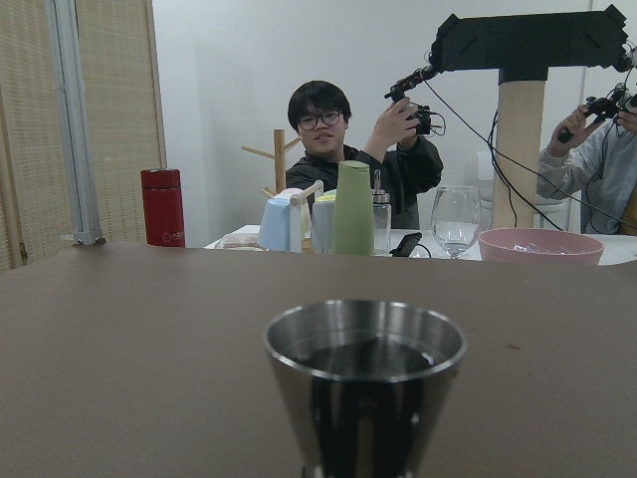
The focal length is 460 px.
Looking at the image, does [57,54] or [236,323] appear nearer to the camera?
[236,323]

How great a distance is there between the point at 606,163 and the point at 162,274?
56.71 inches

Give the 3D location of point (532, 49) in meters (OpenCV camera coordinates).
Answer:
(0.509, -0.458, 1.100)

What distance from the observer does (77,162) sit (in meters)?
0.725

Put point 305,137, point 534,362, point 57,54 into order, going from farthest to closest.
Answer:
point 305,137 > point 57,54 > point 534,362

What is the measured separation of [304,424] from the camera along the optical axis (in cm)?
18.8

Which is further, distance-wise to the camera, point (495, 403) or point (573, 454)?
point (495, 403)

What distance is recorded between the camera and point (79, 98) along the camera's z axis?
714mm

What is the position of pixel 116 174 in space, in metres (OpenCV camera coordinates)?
(-0.726, -0.240, 1.664)

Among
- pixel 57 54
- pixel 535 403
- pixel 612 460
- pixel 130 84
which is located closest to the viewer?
pixel 612 460

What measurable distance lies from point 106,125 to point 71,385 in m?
1.464

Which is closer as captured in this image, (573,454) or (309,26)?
(573,454)

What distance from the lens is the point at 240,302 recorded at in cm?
50.8

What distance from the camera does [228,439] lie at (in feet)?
0.932

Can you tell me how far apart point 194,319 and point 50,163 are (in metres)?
1.127

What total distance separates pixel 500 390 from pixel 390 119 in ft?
3.647

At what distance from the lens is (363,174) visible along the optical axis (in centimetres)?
72.2

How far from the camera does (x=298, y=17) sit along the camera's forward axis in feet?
7.856

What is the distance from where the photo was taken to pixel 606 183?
147.0cm

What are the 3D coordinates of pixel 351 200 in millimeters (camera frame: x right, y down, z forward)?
(52, -64, 728)

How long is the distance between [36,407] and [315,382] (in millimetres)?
251

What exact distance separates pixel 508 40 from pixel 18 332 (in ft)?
3.763

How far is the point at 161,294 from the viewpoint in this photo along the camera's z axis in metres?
0.536
